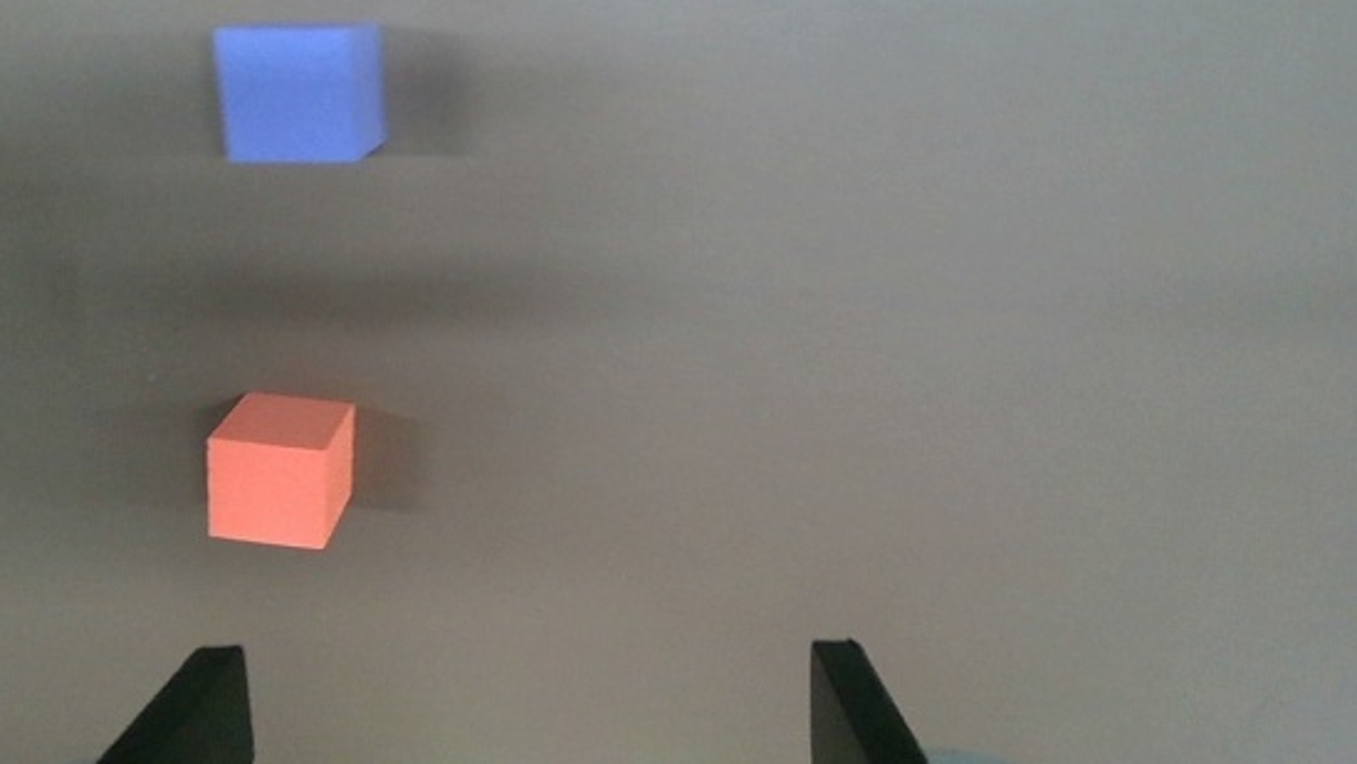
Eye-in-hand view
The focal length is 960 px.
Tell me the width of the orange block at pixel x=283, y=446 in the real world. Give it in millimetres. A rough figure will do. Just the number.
75
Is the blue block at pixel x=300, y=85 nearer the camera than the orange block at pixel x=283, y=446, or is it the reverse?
blue block
